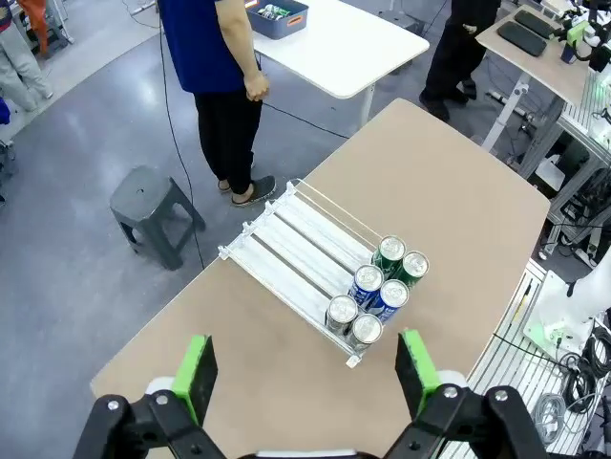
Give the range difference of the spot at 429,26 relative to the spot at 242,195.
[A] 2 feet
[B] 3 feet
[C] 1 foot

[B] 3 feet

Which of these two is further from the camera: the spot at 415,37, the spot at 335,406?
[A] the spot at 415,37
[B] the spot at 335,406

[A] the spot at 415,37

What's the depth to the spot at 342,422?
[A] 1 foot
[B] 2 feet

[B] 2 feet

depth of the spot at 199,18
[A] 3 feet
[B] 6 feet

[A] 3 feet

